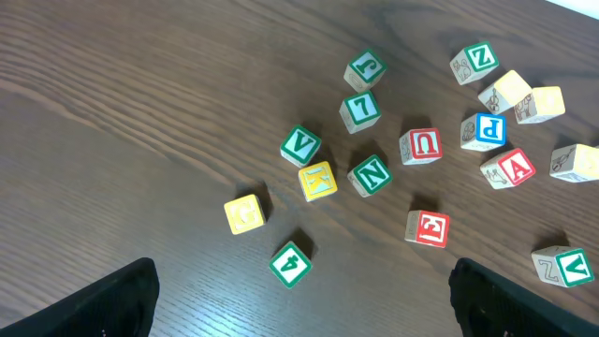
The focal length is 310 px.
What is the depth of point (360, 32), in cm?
35.0
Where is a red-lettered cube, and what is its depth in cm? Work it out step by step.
Location: (427, 228)
Endpoints: (407, 224), (447, 231)
Size in pixels = sqrt((447 - 407)**2 + (231 - 224)**2) = 41 px
Physical size ~ 3.7 cm
Distance from the camera = focal length * physical size / size in pixels = 310 * 3.7 / 41 = 28.0 cm
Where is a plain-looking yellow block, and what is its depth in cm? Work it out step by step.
Location: (241, 209)
Endpoints: (228, 219), (260, 208)
Size in pixels = sqrt((260 - 228)**2 + (219 - 208)**2) = 34 px
Physical size ~ 3.2 cm
Distance from the camera = focal length * physical size / size in pixels = 310 * 3.2 / 34 = 29.2 cm
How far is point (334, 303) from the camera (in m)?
0.298
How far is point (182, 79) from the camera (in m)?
0.335
